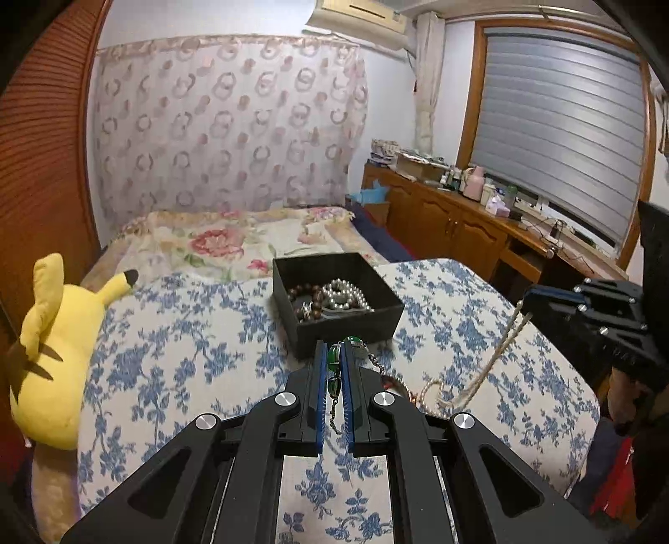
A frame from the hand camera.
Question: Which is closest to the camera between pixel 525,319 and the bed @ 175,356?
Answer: Pixel 525,319.

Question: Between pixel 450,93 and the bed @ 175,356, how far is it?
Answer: 2477 mm.

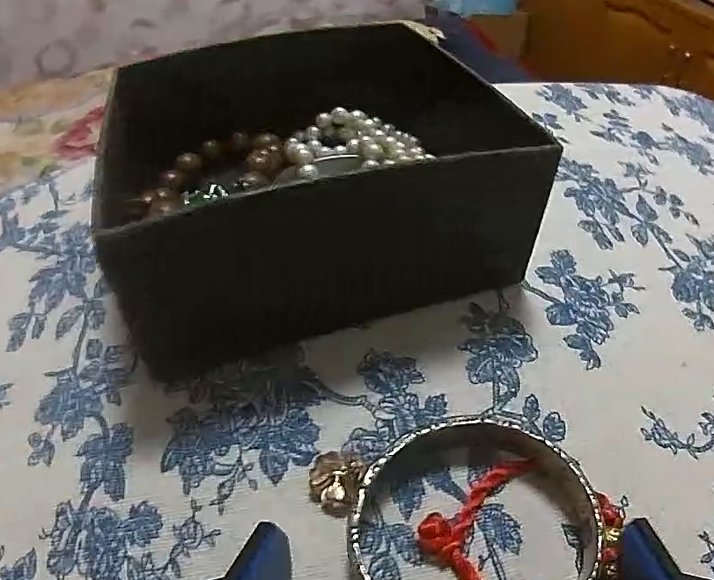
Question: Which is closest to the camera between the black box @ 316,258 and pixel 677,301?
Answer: The black box @ 316,258.

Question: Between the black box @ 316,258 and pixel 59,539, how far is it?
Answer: 104 mm.

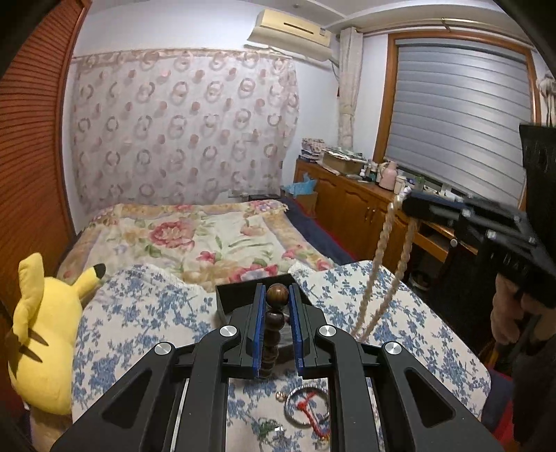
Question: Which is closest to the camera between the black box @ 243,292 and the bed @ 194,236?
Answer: The black box.

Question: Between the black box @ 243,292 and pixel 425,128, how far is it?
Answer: 1950 mm.

